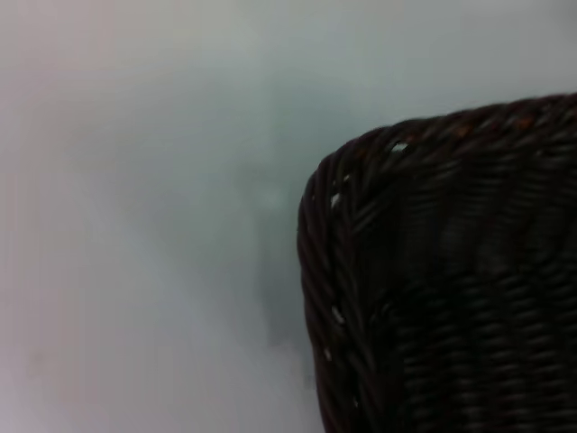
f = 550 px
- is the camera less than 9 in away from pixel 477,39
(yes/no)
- no
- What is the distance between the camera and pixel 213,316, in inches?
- 10.6 in
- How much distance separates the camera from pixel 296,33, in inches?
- 12.9 in
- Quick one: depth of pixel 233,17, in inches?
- 12.9 in
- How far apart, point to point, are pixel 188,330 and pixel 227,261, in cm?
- 3.9 cm
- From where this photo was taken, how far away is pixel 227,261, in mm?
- 278 mm
